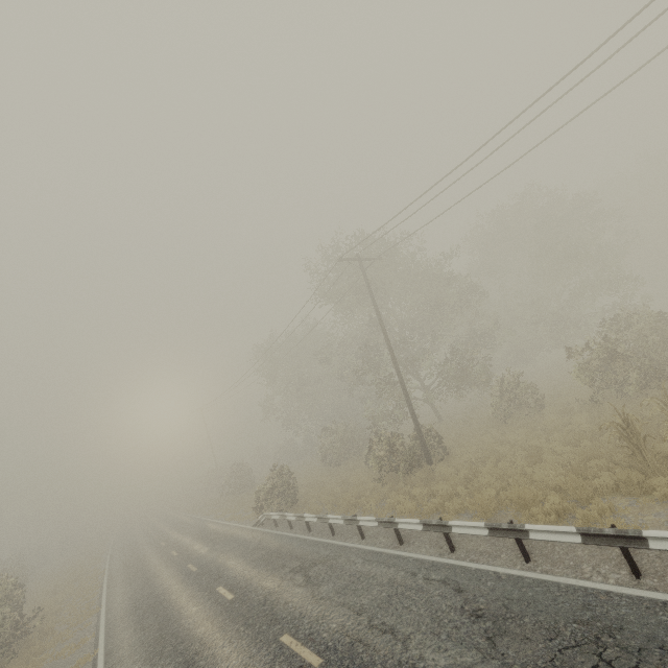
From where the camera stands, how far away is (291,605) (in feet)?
29.3

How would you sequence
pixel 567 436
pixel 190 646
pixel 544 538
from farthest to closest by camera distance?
pixel 567 436, pixel 190 646, pixel 544 538

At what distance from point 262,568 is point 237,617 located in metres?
2.93

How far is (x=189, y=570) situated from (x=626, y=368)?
2173 cm

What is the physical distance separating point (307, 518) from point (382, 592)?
718cm

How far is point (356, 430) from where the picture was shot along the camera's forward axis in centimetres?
3105

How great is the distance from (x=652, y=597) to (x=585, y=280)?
33539mm

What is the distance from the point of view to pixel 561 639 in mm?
4984

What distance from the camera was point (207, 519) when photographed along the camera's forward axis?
93.3 feet

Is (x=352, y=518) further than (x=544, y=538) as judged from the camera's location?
Yes

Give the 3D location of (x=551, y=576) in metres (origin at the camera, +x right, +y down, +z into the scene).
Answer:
(4.16, 4.64, 6.38)

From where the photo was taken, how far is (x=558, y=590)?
5.96 meters

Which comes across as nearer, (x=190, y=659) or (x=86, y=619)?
(x=190, y=659)

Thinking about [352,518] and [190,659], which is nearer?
[190,659]

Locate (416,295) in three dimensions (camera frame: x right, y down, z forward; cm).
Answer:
(661, -304, 2661)

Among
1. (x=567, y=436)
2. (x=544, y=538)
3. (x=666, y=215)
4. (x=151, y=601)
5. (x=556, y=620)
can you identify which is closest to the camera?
(x=556, y=620)

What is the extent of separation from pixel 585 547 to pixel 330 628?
18.8 ft

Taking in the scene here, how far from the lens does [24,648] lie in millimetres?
13883

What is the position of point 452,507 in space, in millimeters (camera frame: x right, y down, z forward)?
(3929, 5764, 11078)

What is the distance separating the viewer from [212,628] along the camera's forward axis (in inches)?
372

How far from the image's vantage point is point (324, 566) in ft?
34.7
